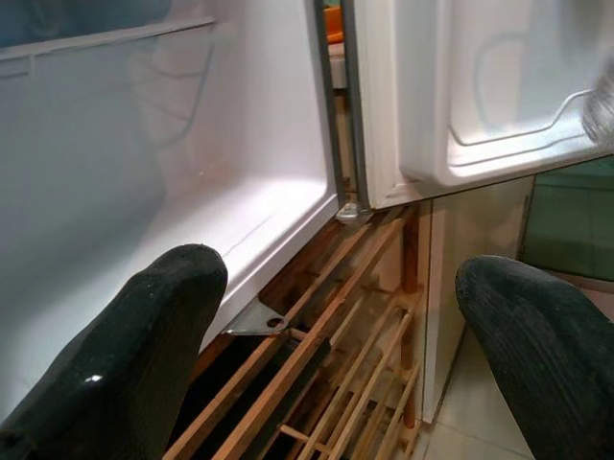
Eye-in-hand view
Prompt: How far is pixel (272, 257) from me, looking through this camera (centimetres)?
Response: Around 35.8 cm

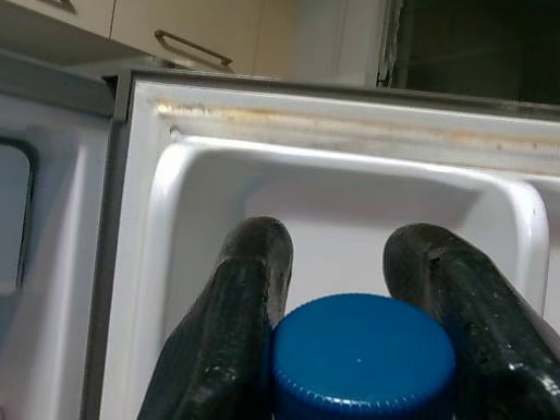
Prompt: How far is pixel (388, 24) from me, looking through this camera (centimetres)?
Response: Around 97.4 cm

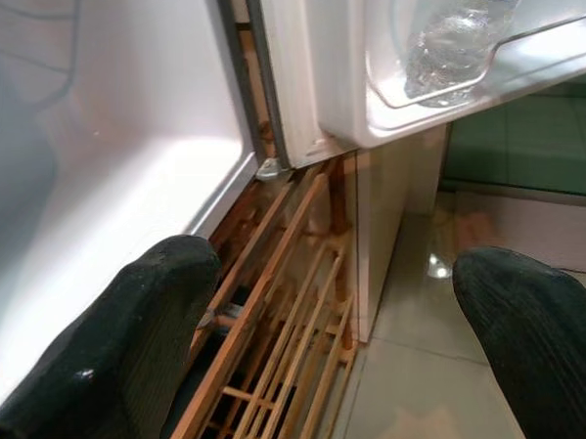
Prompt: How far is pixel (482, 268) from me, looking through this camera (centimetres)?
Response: Around 8.7 cm

